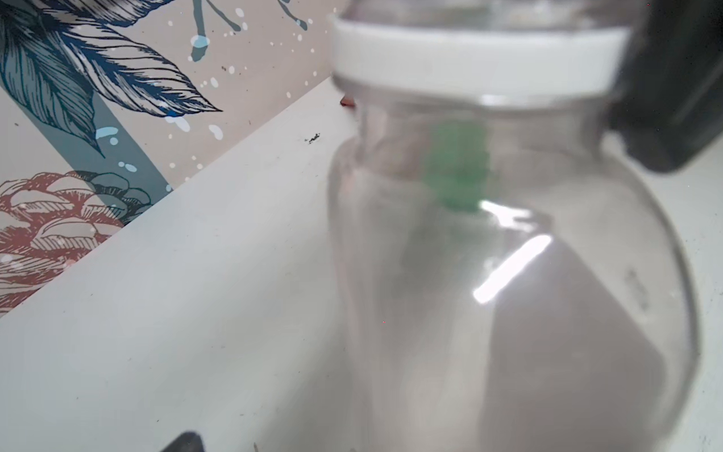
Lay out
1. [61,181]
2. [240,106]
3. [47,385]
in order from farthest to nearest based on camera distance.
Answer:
[240,106]
[61,181]
[47,385]

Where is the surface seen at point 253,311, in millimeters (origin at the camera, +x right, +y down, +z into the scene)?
(-108, 81, 394)

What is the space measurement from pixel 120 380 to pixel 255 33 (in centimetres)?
56.1

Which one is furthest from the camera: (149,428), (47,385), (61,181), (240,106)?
(240,106)

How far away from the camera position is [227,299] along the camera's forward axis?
0.416m

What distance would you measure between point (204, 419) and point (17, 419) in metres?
0.205

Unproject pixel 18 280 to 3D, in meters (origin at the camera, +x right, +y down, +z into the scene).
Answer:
(-0.454, 0.069, 0.543)

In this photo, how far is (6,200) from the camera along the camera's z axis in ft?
1.705

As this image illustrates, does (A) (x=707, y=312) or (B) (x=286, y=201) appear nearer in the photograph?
(A) (x=707, y=312)

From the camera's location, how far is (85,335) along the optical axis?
440mm

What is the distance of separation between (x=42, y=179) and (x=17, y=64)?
133mm

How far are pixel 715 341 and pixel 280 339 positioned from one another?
1.120 ft

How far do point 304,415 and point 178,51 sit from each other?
56.0 cm

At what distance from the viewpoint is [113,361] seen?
0.399m

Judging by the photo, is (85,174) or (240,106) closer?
(85,174)

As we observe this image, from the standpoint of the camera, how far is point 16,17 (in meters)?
0.489

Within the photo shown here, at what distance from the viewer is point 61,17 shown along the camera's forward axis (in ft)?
1.697

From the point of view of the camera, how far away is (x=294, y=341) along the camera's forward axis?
0.352 m

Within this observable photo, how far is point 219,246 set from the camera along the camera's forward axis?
488 mm

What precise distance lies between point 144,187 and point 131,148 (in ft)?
0.190

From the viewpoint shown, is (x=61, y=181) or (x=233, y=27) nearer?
(x=61, y=181)

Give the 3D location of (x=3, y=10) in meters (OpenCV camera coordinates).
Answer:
(-0.415, -0.235, 0.480)

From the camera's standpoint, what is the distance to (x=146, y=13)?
58.1cm
